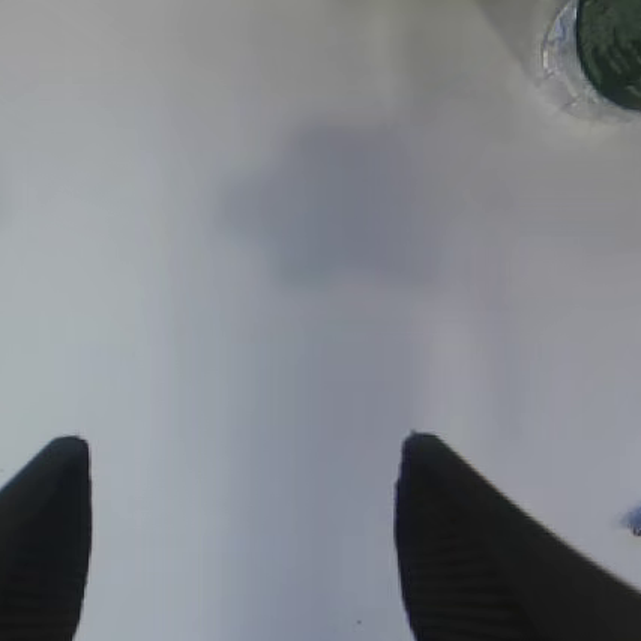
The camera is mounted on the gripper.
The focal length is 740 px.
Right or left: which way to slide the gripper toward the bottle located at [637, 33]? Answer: right
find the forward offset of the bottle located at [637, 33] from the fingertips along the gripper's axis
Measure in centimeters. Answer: 17.8 cm
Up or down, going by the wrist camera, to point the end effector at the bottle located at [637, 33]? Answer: up
